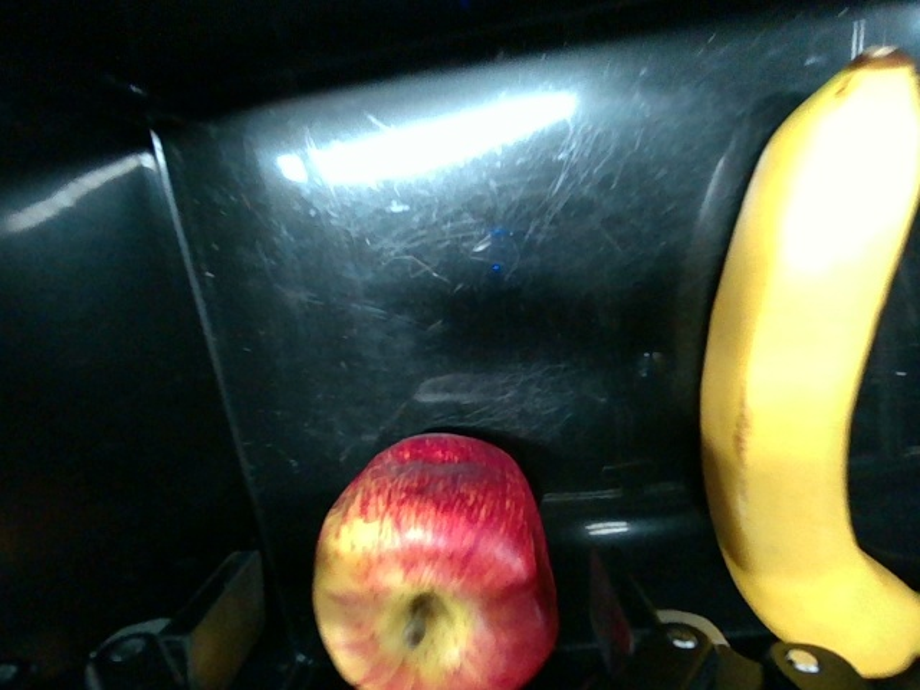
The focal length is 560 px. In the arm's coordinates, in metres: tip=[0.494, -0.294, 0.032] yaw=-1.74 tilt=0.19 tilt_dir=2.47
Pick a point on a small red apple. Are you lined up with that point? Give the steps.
Small red apple: pixel (436, 567)
Spot straight below the gripper: (429, 561)
Offset right in the picture ≈ 0.006 m
Offset up in the picture ≈ 0.015 m
Picture right, in the arm's axes = (cos(yaw), sin(yaw)) = (cos(-1.74), sin(-1.74)) = (-0.168, -0.986)
Picture up, in the arm's axes = (-sin(yaw), cos(yaw)) = (0.986, -0.168)
Move = offset right × picture right + offset up × picture up = 0.006 × (-0.168, -0.986) + 0.015 × (0.986, -0.168) = (0.014, -0.008) m
Goal = tip + move = (0.494, -0.294) + (0.014, -0.008) = (0.508, -0.302) m
Length of the move = √(0.014² + (-0.008)²) = 0.016 m
Lined up (within 0.02 m)? 0.016 < 0.02, so yes
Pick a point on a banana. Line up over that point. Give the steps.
Banana: pixel (799, 390)
Spot straight below the gripper: (429, 561)
Offset right in the picture ≈ 0.099 m
Offset up in the picture ≈ 0.054 m
Picture right, in the arm's axes = (cos(yaw), sin(yaw)) = (cos(-1.74), sin(-1.74)) = (-0.168, -0.986)
Picture up, in the arm's axes = (-sin(yaw), cos(yaw)) = (0.986, -0.168)
Move = offset right × picture right + offset up × picture up = 0.099 × (-0.168, -0.986) + 0.054 × (0.986, -0.168) = (0.037, -0.107) m
Goal = tip + move = (0.494, -0.294) + (0.037, -0.107) = (0.531, -0.401) m
Length of the move = √(0.037² + (-0.107)²) = 0.113 m
Lined up before the move (within 0.02 m)? 0.113 ≥ 0.02, so no
